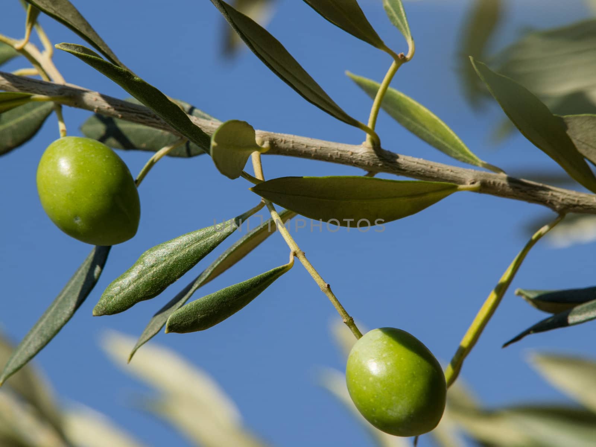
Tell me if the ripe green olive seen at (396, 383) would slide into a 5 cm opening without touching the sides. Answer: yes
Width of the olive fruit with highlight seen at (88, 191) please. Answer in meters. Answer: roughly 0.019 m
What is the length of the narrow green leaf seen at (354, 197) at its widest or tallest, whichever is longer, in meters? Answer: roughly 0.038 m
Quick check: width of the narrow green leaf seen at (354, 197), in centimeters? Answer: roughly 0.9 cm
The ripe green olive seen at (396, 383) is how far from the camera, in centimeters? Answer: roughly 16.3 cm
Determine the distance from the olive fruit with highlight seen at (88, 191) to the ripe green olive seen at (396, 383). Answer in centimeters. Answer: roughly 7.1 cm
